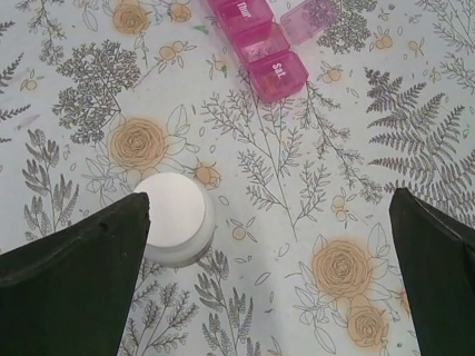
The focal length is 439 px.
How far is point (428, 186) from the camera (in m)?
0.339
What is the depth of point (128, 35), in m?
0.343
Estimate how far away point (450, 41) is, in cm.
38.5
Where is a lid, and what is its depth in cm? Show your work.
Pixel: (307, 18)
Endpoints: (299, 4), (318, 34)
Size in the image = √((318 - 299)² + (34 - 4)²) = 36 px
Physical size ≈ 3.2 cm
Distance = focal length × physical size / size in the image = 439 × 3.2 / 36 = 39.0 cm
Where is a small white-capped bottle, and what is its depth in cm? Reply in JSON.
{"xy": [176, 217], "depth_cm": 21.9}
